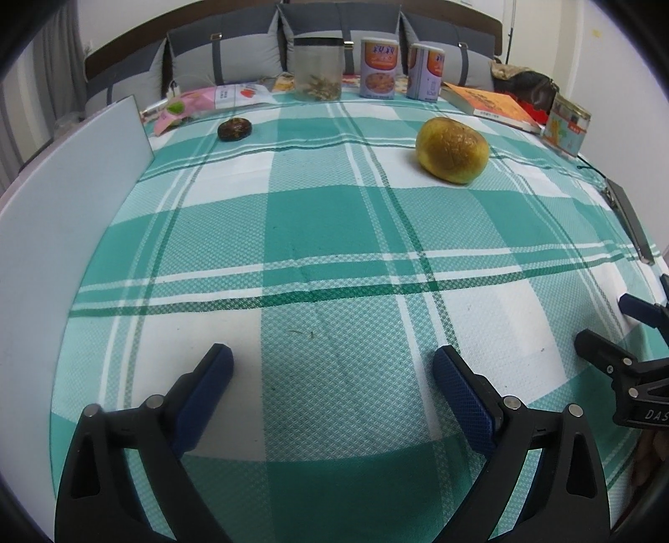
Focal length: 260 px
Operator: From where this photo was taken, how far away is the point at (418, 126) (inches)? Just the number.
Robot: 11.3
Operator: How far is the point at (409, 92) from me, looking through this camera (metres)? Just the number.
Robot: 0.389
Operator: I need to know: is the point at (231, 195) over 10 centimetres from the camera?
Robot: Yep
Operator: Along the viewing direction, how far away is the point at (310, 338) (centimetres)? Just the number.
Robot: 11.8
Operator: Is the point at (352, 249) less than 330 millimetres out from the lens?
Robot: Yep
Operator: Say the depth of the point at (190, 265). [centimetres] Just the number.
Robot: 14.5
